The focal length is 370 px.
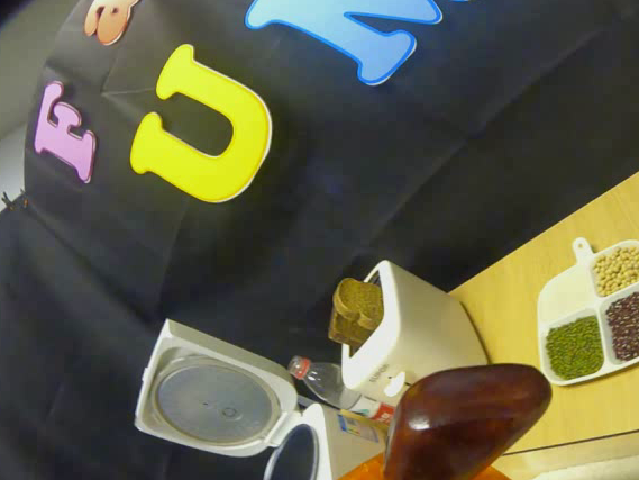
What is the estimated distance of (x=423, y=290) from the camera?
0.472 meters

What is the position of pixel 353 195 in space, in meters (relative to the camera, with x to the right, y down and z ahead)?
(0.056, -0.090, 0.632)

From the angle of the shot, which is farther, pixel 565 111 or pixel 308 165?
pixel 308 165

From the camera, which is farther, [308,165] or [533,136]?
[308,165]

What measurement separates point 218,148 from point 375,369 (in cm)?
51.2

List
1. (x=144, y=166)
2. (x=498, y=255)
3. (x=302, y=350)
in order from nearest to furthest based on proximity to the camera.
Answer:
(x=498, y=255), (x=144, y=166), (x=302, y=350)

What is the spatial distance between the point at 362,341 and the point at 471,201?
1.091ft

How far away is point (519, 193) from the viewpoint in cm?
52.6

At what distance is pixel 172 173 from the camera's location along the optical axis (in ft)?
2.261

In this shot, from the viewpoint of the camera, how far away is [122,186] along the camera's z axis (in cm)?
77.1

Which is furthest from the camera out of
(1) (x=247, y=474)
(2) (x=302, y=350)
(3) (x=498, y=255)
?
(1) (x=247, y=474)

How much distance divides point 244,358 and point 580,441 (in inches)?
15.00

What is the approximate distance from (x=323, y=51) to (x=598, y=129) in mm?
439

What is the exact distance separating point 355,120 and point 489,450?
0.563 m

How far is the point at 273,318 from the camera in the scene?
0.872 metres

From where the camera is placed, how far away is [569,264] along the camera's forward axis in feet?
1.234

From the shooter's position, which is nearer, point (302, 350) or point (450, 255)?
point (450, 255)

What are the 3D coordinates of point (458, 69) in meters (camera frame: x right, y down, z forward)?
(0.178, -0.295, 0.449)

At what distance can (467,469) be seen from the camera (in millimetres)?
61

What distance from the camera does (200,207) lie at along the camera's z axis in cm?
73.9

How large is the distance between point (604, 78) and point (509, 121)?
0.583 ft

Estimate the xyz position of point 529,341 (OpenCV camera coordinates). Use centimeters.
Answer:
(25.1, 13.5, 36.5)

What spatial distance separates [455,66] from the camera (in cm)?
44.9
